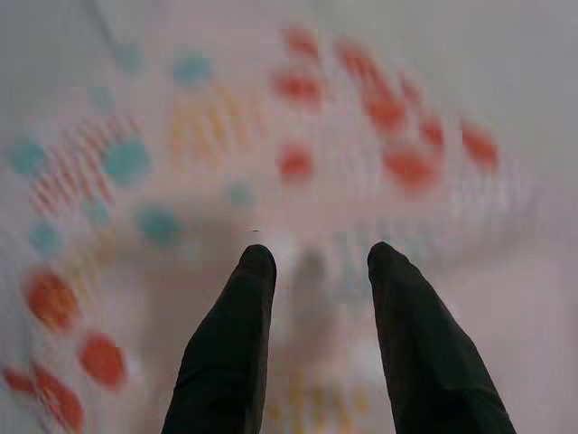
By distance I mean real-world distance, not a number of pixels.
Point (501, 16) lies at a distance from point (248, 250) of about 35.4 centimetres.
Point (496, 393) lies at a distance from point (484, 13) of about 36.7 centimetres.
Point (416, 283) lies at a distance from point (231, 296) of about 4.1 centimetres.
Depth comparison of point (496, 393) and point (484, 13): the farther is point (484, 13).
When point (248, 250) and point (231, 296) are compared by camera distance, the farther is point (248, 250).
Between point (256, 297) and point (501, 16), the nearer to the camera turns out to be point (256, 297).
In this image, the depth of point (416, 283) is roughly 8.2 centimetres.
